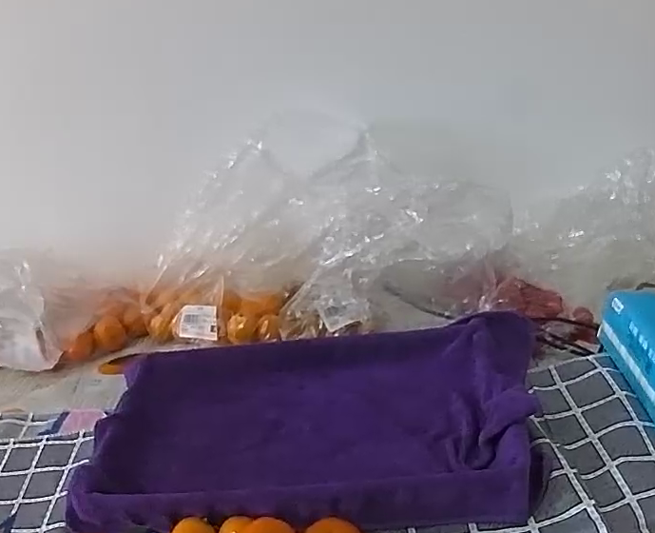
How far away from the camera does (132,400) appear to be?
19.59 inches

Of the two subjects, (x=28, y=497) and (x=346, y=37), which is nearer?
(x=28, y=497)

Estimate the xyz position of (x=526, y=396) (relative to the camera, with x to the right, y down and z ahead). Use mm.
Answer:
(150, 97, 417)

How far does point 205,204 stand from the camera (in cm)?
62.8

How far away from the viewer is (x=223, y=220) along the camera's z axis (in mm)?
643

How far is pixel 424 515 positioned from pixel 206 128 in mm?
492

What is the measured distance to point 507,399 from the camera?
42.4cm

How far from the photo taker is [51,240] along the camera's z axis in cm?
72.0

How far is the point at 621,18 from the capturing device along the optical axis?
0.596 metres

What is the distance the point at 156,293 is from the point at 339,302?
0.723 feet

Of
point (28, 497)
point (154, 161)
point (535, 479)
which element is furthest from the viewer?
point (154, 161)

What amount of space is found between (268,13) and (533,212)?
39.0cm

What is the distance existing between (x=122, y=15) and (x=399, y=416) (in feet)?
1.781

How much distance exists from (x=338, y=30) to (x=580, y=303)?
40.5 centimetres

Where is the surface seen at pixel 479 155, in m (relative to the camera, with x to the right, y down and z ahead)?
(0.174, -0.134, 0.667)

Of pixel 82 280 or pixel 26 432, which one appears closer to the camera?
pixel 26 432

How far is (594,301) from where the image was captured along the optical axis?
23.92 inches

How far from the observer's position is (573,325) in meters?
0.568

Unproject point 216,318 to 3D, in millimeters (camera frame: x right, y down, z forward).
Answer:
(-121, 53, 626)

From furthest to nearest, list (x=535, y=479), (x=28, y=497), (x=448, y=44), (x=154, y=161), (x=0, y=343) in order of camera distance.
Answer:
1. (x=154, y=161)
2. (x=448, y=44)
3. (x=0, y=343)
4. (x=28, y=497)
5. (x=535, y=479)

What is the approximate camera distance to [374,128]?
2.169 feet

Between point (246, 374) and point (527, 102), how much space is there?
0.436 metres

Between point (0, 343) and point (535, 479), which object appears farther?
point (0, 343)
